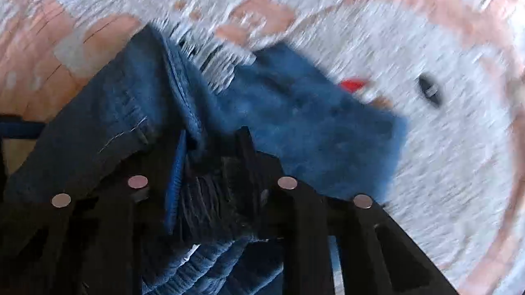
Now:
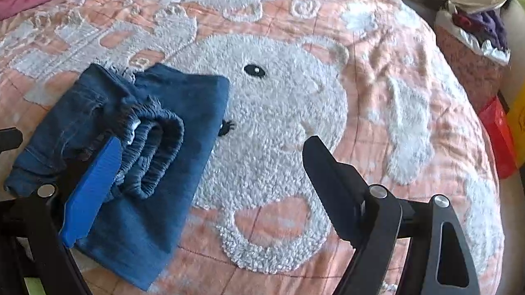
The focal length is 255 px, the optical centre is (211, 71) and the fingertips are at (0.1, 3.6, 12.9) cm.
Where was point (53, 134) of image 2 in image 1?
[57, 155]
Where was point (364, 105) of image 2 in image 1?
[519, 202]
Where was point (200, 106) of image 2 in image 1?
[353, 179]
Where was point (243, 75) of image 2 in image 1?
[416, 95]
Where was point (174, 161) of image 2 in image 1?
[269, 286]
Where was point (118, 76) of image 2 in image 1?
[191, 68]
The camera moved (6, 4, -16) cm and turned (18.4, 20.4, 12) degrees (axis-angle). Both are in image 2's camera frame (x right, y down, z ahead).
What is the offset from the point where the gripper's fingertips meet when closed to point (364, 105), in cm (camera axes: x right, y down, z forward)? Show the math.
Same point in image 1: (519, 202)
Lens distortion: too large to triangulate
Depth by eye ≈ 27.9 cm
Right of the camera ≈ 19.4 cm
Down from the camera ≈ 4.3 cm
From the fingertips = (right, down, depth) - fingertips = (19.4, 4.3, 27.9) - (0.1, 3.6, 12.9) = (19.3, 0.7, 15.0) cm
Between the fingers? no
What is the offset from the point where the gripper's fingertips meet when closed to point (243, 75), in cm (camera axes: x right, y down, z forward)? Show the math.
Same point in image 1: (416, 95)
Lens distortion: too large to triangulate
Depth by eye ≈ 34.5 cm
Right of the camera = (x - centre x) * depth / focal length = (243 - 211) * 34.5 / 255 = 4.3 cm
Down from the camera = (y - centre y) * depth / focal length = (75 - 71) * 34.5 / 255 = 0.5 cm
From the fingertips = (right, down, depth) - fingertips = (4.3, 0.5, 34.5) - (0.1, 3.6, 12.9) = (4.2, -3.1, 21.6) cm
Between the fingers? no
